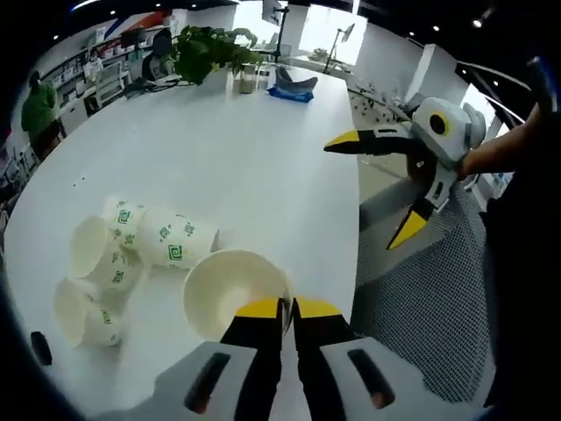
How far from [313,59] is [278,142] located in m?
3.931

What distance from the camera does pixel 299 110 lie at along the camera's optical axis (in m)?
0.566

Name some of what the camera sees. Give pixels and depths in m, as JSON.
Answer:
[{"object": "upright cup", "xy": [230, 288], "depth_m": 0.121}, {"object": "white bench", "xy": [262, 158], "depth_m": 0.359}]

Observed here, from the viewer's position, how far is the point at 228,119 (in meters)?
0.448

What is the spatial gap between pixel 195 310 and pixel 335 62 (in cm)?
357.1

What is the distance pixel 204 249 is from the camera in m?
0.170

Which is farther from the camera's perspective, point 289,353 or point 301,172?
point 301,172

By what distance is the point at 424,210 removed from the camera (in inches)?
6.63

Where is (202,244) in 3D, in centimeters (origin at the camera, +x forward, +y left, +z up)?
(17.0, 8.3, -3.5)

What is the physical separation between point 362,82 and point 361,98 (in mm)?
709

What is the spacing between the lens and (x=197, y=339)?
0.494ft

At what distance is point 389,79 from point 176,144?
5.601 m

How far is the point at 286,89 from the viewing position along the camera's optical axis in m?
0.604

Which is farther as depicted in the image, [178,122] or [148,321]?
[178,122]

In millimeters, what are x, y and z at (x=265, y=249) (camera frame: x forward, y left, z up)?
(240, 26, -52)

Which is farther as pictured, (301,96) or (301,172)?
(301,96)

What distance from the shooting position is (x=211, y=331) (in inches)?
3.97

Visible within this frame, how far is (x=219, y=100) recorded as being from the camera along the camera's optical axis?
21.27 inches
